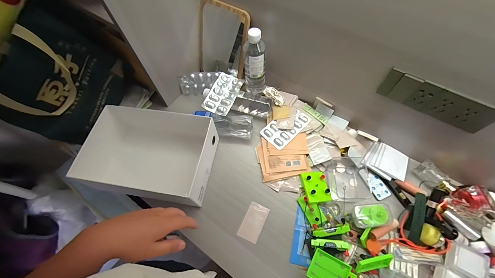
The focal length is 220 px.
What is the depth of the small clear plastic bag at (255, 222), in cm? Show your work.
Opposite edges: (261, 205), (246, 239)
Real size: about 9.4 cm
Size in pixels = sqrt((261 - 246)^2 + (239 - 205)^2) = 37 px
Depth = focal length * real size / size in pixels = 220 * 9.4 / 37 = 55.9 cm
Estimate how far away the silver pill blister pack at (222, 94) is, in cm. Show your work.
Opposite edges: (232, 76), (212, 113)
Real size: about 12.4 cm
Size in pixels = sqrt((232 - 212)^2 + (113 - 76)^2) = 42 px
Depth = focal length * real size / size in pixels = 220 * 12.4 / 42 = 65.0 cm
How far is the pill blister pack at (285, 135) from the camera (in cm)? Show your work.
Opposite edges: (269, 142), (302, 112)
Real size: about 13.0 cm
Size in pixels = sqrt((302 - 269)^2 + (142 - 112)^2) = 45 px
Depth = focal length * real size / size in pixels = 220 * 13.0 / 45 = 63.6 cm
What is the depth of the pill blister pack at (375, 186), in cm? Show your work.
Opposite edges: (362, 169), (385, 198)
Real size: about 9.7 cm
Size in pixels = sqrt((385 - 362)^2 + (198 - 169)^2) = 37 px
Depth = focal length * real size / size in pixels = 220 * 9.7 / 37 = 57.7 cm
